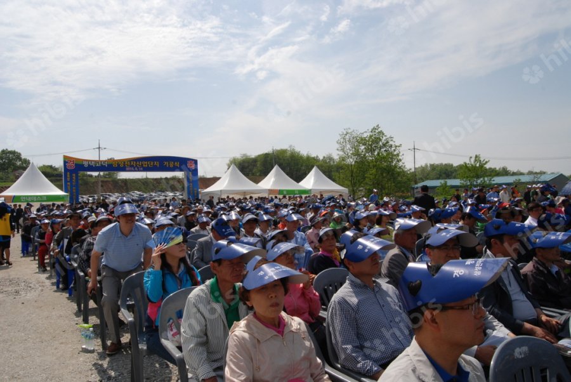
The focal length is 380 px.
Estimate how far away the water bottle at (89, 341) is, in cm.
502.0
